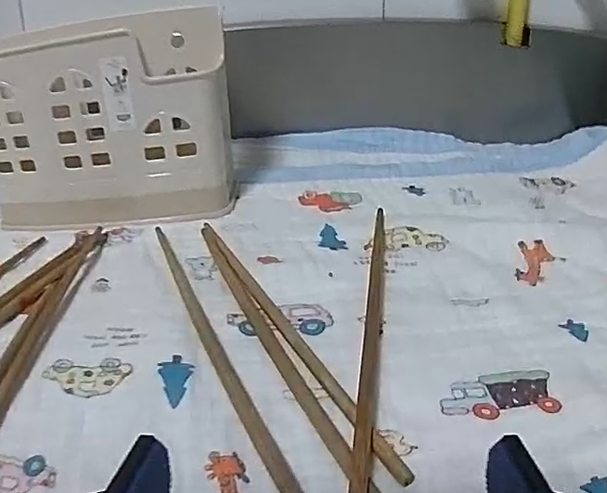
In this image, the spot at 379,21 is behind the spot at 310,292 by roughly 14.7 cm.
The estimated depth of the spot at 385,8 from the camera is 48.7 cm.
Of the spot at 410,255 and the spot at 358,329, the camera is farther from the spot at 410,255.
Measured point to point, the spot at 432,320 and the spot at 358,329 are 4.1 cm apart.
When the spot at 432,320 and the spot at 551,125 are compared by distance to the camera, the closer is the spot at 432,320.
The direct distance between the spot at 410,255 and the spot at 551,125 works out to 27.8 cm.
As the crow flies, the spot at 385,8 to the spot at 379,21 is 2.5 cm.
